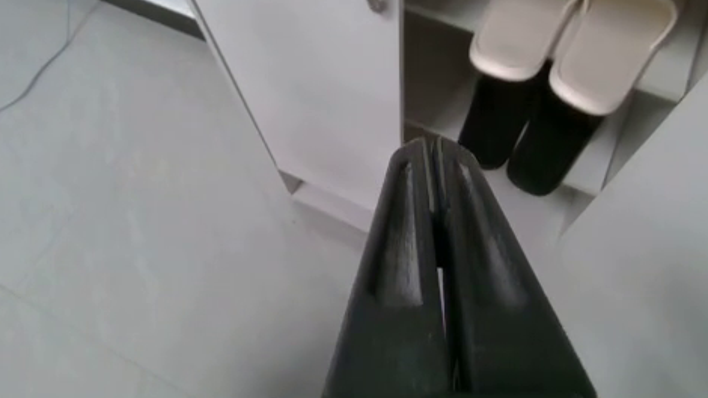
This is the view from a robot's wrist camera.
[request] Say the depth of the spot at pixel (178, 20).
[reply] Roughly 133.1 centimetres.
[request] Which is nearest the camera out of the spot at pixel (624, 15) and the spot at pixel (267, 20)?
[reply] The spot at pixel (624, 15) is closer to the camera.
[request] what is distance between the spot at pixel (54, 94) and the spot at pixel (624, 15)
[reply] 137.9 centimetres
